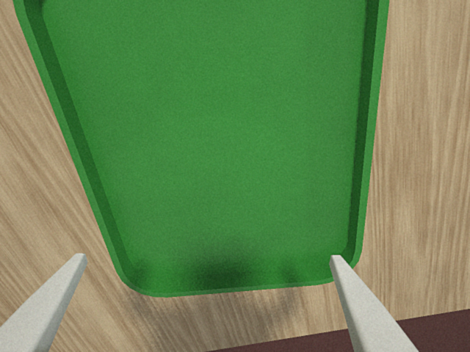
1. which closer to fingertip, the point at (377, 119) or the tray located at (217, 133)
tray located at (217, 133)
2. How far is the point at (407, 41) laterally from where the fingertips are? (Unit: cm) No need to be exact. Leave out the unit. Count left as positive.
-11
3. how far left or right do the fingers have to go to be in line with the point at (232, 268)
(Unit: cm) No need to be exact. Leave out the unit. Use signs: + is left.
-1
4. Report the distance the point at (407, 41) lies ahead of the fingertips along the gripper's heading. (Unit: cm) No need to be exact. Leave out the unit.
11
